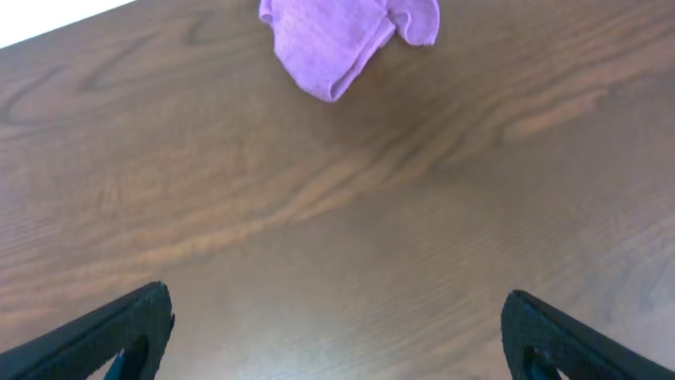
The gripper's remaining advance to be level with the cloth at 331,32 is 0.310 m.
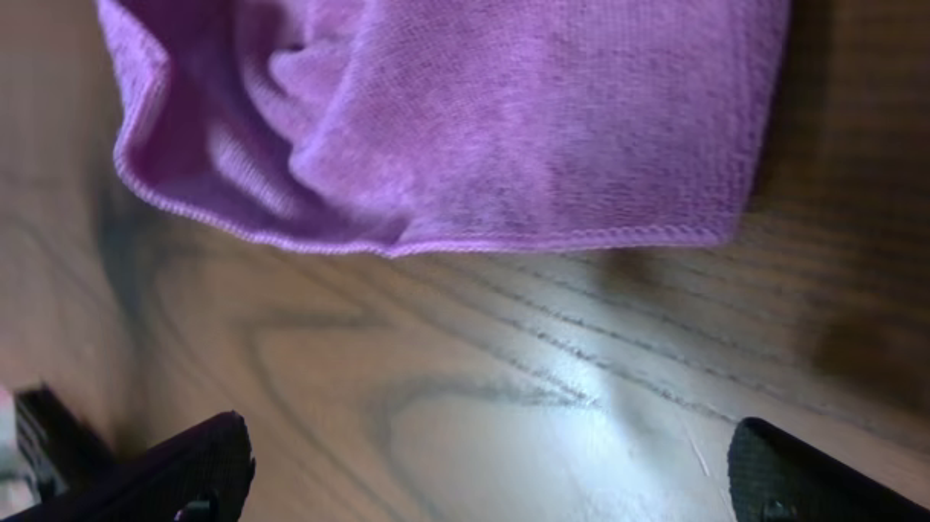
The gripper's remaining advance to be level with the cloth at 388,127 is 0.090 m.
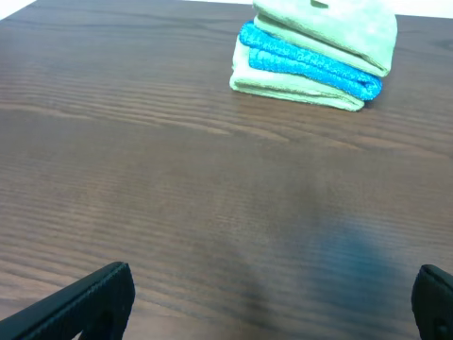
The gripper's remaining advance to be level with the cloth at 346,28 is 0.265 m.
